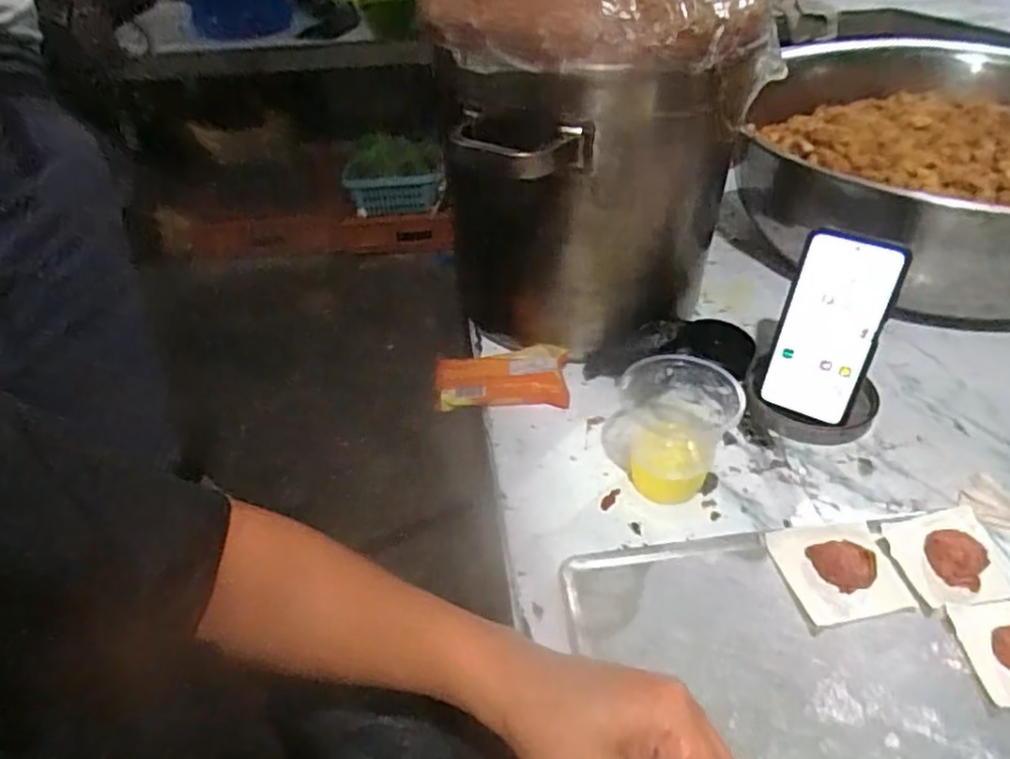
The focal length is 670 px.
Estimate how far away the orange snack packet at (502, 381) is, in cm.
64.4
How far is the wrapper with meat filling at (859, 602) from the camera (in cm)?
48.1
